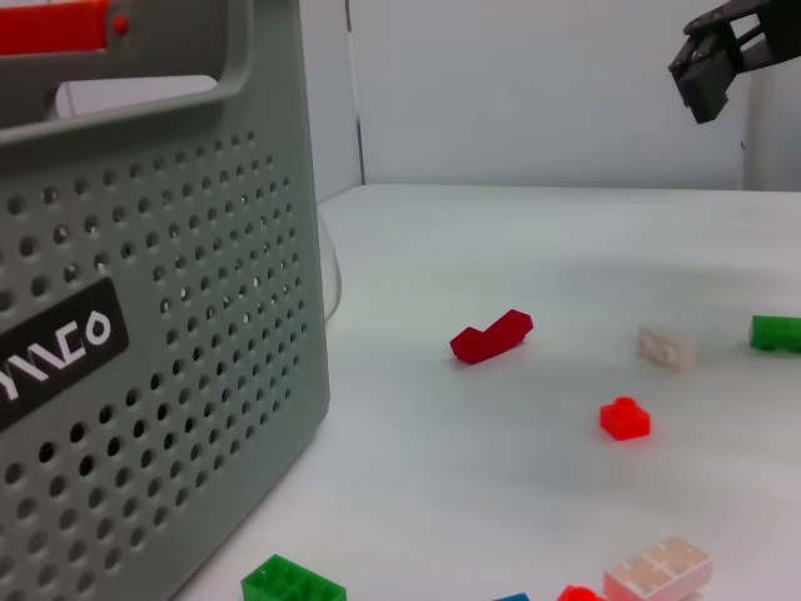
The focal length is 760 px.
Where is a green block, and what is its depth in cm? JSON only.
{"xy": [279, 579], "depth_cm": 24.8}
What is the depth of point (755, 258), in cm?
53.4
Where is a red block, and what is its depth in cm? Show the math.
Position in the image: (623, 418)
Endpoints: (600, 418), (650, 418)
Size in pixels = 650 − 600 = 50 px
Physical size ≈ 2.1 cm
Distance from the camera = focal length × physical size / size in pixels = 760 × 2.1 / 50 = 31.9 cm
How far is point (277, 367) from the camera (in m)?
0.296
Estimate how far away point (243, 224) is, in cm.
26.7
